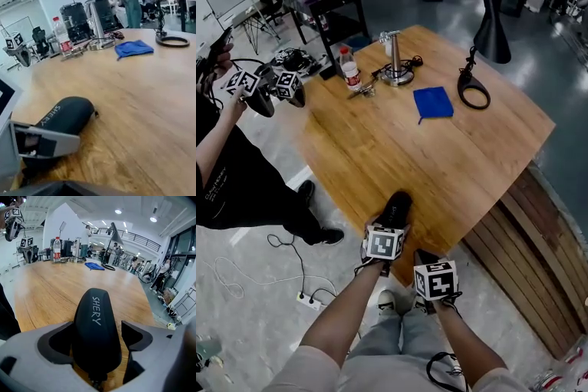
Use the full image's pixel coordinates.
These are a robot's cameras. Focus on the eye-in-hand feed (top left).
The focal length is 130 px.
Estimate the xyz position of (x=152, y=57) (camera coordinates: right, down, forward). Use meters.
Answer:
(0.201, -0.150, 0.478)

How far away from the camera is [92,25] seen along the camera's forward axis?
773 millimetres

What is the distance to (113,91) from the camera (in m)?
0.336

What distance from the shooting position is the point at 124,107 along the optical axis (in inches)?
10.93

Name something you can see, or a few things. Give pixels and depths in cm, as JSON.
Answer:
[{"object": "case", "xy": [63, 113], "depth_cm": 21.0}]

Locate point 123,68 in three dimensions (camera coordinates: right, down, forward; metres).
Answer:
(0.085, -0.098, 0.441)

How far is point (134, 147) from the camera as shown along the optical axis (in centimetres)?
19.5

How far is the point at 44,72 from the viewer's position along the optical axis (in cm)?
60.7

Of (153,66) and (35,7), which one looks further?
(35,7)

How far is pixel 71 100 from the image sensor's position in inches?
9.17

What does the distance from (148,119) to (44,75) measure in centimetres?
50.1

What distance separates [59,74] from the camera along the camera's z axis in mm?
525

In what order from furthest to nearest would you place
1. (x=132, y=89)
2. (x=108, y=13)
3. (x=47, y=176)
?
(x=108, y=13) > (x=132, y=89) > (x=47, y=176)

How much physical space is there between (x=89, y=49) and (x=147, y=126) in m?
0.636

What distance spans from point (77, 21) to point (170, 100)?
11.131 feet

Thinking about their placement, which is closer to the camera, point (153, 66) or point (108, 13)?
point (153, 66)

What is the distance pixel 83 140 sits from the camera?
22.1 cm

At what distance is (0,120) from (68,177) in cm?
13.7
